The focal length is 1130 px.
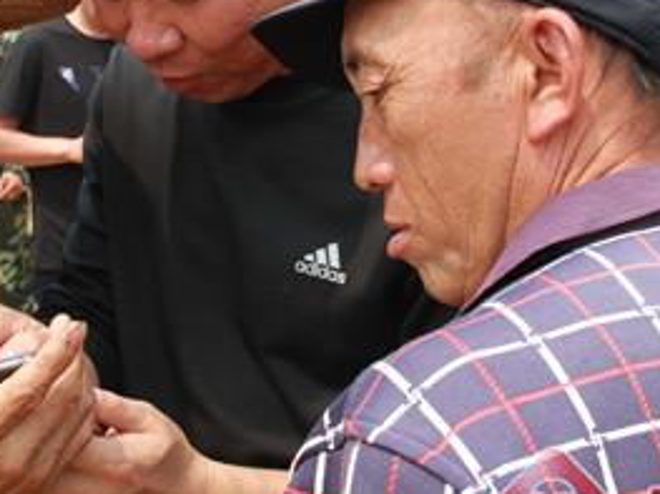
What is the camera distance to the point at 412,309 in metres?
1.69

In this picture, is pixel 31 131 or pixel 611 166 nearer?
pixel 611 166

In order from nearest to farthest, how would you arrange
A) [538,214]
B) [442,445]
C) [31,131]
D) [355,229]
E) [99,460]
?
[442,445] < [538,214] < [99,460] < [355,229] < [31,131]

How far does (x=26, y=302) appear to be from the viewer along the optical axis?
17.3 ft

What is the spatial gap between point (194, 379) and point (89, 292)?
0.99 ft

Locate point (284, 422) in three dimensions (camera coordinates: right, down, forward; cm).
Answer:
(-7, 27, 176)

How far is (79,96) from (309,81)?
8.63 feet

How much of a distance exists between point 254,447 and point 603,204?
2.84 feet

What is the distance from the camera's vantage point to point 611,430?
35.5 inches

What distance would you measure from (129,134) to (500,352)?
114 cm

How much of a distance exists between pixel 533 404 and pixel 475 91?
340 mm

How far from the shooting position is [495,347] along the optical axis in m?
0.94

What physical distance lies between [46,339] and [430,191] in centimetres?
44

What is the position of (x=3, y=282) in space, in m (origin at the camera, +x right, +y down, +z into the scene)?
(-1.57, 0.17, 5.34)

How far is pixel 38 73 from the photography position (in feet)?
14.0

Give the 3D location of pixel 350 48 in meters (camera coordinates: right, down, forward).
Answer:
(0.02, -0.21, 1.20)

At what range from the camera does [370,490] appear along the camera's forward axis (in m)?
0.90

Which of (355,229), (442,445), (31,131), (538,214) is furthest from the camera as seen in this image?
(31,131)

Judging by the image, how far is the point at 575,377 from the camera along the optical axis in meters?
0.91

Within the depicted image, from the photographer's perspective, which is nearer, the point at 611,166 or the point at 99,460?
the point at 611,166

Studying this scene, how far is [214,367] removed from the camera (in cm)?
180

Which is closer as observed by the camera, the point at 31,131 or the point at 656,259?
the point at 656,259

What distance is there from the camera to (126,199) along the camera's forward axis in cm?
191
